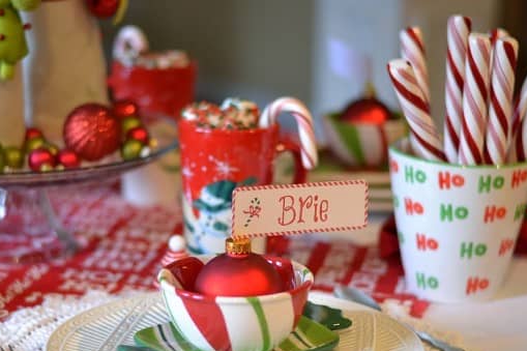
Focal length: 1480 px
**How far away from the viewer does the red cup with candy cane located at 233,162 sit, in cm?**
133.1 centimeters.

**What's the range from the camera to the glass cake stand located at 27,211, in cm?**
146.1 centimeters.

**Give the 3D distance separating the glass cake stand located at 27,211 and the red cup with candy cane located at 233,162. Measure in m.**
0.243 meters.

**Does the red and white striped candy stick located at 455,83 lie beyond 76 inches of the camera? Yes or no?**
No.

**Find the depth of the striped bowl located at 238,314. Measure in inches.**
42.0 inches.

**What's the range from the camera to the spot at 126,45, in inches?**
68.6 inches.

